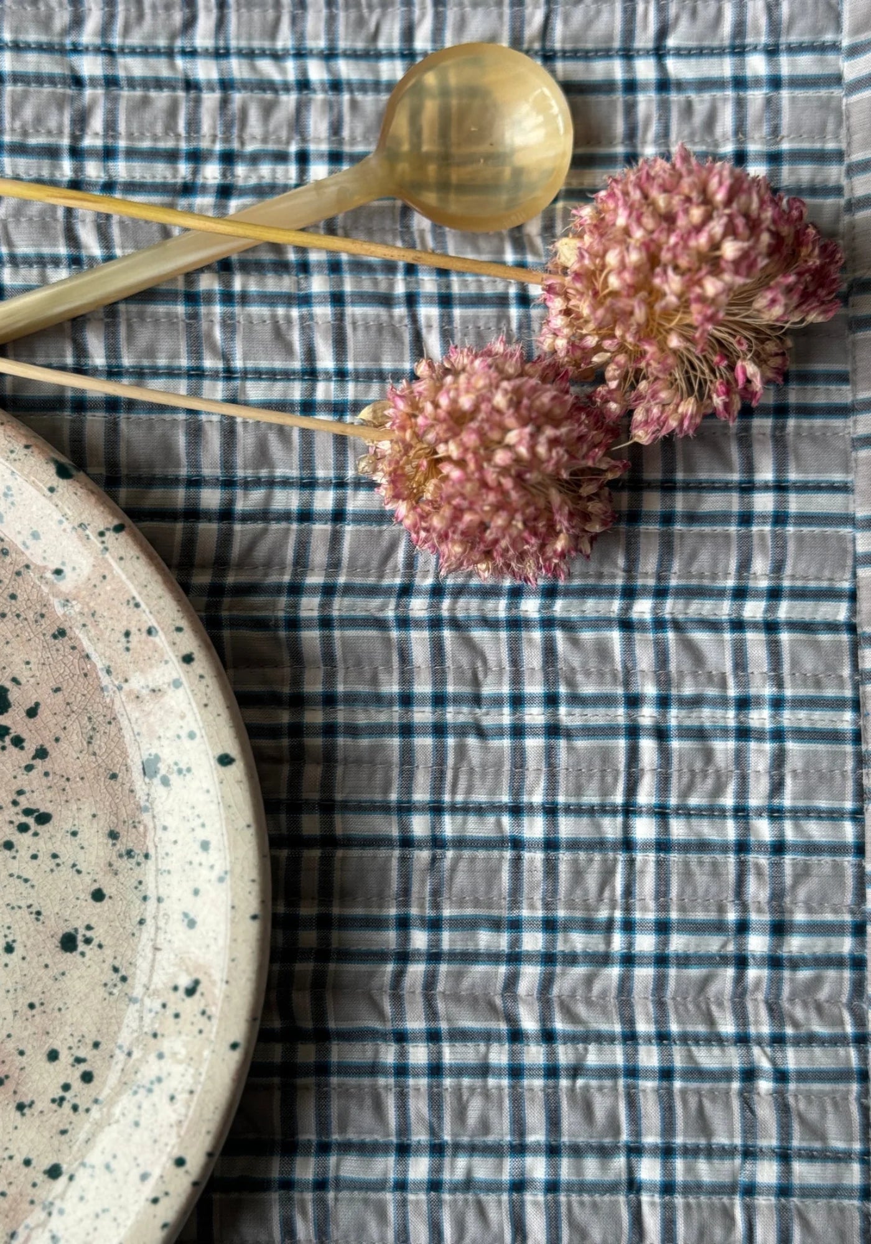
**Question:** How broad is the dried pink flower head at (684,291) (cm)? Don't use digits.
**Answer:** Five centimetres.

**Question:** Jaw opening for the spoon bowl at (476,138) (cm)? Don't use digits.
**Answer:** Four centimetres.

